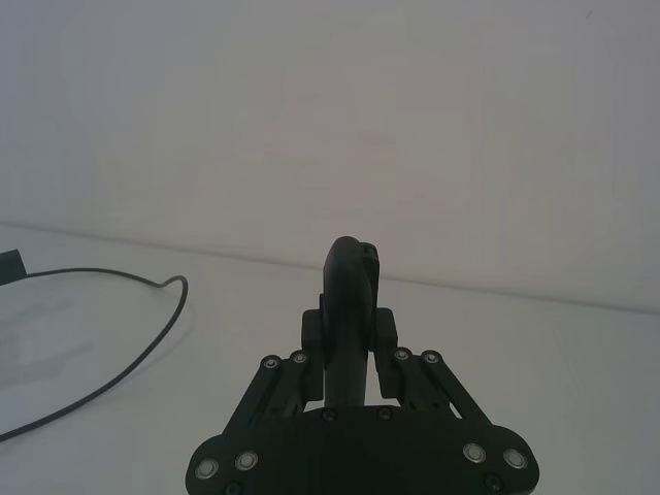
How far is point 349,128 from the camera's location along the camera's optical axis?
44.3 cm

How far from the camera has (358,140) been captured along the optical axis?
1.464 ft

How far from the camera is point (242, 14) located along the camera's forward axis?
1.372ft

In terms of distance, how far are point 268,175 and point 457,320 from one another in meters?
0.274

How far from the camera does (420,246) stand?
484mm

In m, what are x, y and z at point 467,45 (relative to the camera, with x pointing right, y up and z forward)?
(0.128, 0.191, 0.381)

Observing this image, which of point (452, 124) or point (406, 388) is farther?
point (452, 124)

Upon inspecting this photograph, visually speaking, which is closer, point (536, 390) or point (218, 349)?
point (536, 390)

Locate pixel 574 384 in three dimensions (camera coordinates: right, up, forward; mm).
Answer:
(214, -121, 354)

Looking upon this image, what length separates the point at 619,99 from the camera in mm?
370

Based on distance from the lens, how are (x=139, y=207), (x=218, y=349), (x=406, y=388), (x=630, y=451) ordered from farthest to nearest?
1. (x=139, y=207)
2. (x=218, y=349)
3. (x=630, y=451)
4. (x=406, y=388)

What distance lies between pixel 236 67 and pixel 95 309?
0.305 meters

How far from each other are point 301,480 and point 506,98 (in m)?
0.400

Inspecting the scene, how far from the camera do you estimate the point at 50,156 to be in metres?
0.564

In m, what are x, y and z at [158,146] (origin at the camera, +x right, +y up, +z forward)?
(-0.221, 0.128, 0.514)

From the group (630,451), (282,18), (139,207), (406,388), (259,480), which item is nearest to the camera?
(259,480)

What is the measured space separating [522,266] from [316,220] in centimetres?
24.8

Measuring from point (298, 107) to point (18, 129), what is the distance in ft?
1.364

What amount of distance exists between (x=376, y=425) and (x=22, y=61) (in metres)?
0.636

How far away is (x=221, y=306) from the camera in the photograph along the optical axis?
0.443m

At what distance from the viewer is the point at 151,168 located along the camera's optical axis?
0.531 m

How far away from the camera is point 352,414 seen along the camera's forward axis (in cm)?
11.5

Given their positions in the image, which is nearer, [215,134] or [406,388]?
[406,388]
